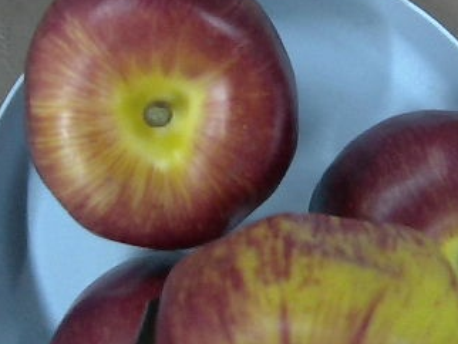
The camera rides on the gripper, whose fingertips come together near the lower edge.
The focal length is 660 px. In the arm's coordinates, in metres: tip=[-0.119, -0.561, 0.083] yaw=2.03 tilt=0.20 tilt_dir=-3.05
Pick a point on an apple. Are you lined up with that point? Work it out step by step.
Apple: pixel (162, 94)
Where the gripper would land: (295, 335)
Offset right in the picture ~ -0.032 m
Offset up in the picture ~ 0.058 m
Picture right, in the arm's axes = (cos(yaw), sin(yaw)) = (cos(2.03), sin(2.03)) = (-0.443, 0.896)
Picture up, in the arm's axes = (-sin(yaw), cos(yaw)) = (-0.896, -0.443)
Move = offset right * picture right + offset up * picture up = -0.032 * (-0.443, 0.896) + 0.058 * (-0.896, -0.443) = (-0.038, -0.054) m
Goal = tip + move = (-0.119, -0.561) + (-0.038, -0.054) = (-0.157, -0.615) m
Length of the move = sqrt((-0.038)**2 + (-0.054)**2) = 0.066 m
Lined up (within 0.02 m)? 0.066 >= 0.02, so no
